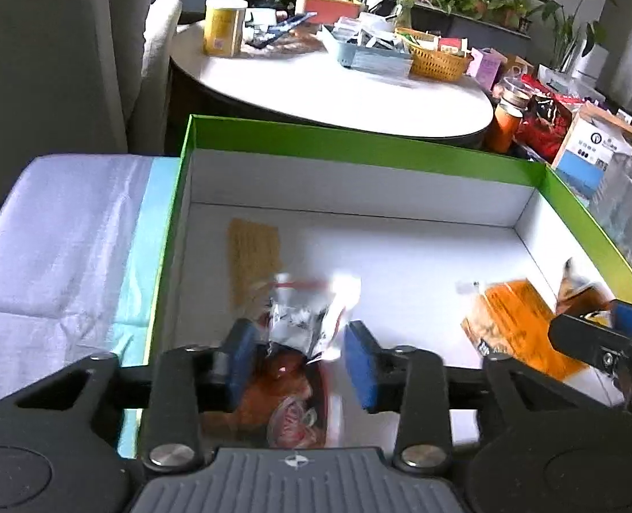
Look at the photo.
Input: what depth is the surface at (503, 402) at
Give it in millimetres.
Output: 77
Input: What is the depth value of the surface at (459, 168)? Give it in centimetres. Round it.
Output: 30
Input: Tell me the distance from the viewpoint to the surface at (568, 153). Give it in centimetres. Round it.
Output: 74
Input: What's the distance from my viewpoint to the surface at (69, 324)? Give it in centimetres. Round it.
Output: 20
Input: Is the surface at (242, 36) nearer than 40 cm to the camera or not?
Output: nope
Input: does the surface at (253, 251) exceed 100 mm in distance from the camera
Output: yep
